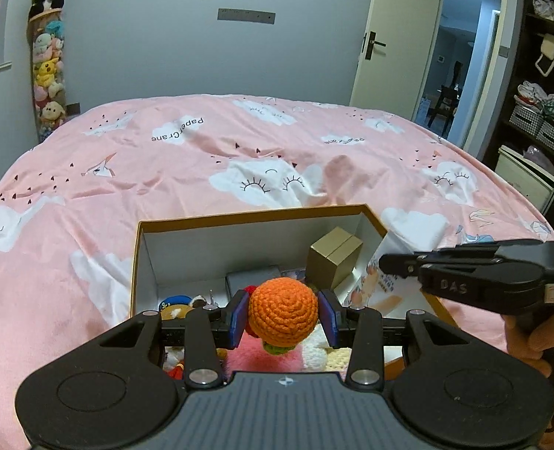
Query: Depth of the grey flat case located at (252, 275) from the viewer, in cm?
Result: 35.4cm
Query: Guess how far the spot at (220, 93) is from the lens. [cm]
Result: 190.5cm
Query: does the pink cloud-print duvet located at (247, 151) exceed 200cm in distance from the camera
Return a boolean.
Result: false
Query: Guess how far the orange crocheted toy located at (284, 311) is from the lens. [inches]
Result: 5.5in
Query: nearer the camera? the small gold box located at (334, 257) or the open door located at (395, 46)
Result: the small gold box
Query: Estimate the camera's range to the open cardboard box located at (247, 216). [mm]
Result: 324mm
